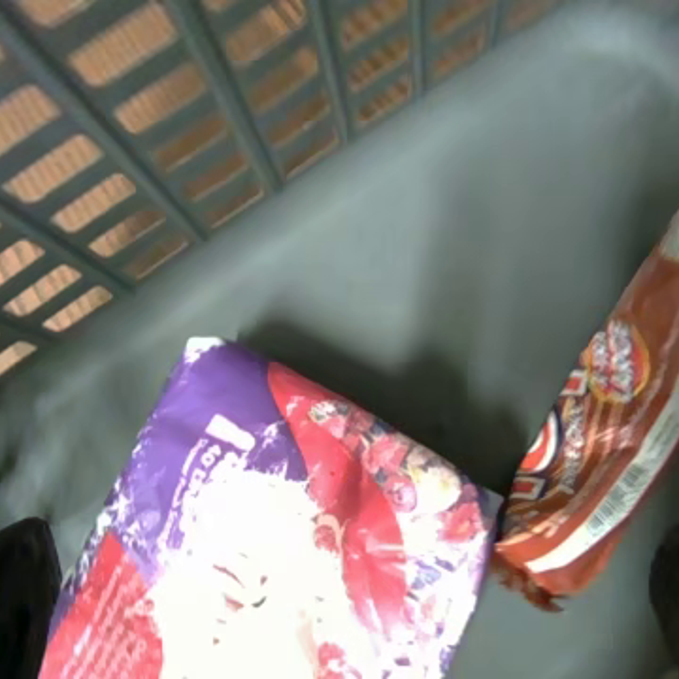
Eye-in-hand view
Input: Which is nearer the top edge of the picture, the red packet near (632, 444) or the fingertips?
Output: the red packet near (632, 444)
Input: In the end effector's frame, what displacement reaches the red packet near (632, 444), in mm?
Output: right: 101 millimeters, then down: 57 millimeters, then forward: 109 millimeters
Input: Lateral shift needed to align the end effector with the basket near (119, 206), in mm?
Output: left: 76 millimeters
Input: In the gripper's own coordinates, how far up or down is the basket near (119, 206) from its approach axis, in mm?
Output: up: 23 millimeters
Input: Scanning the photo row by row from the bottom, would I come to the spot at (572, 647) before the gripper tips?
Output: yes
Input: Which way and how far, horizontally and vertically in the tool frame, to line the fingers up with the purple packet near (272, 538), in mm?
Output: left: 23 millimeters, then down: 62 millimeters
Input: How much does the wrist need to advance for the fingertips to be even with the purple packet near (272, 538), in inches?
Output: approximately 2.7 inches
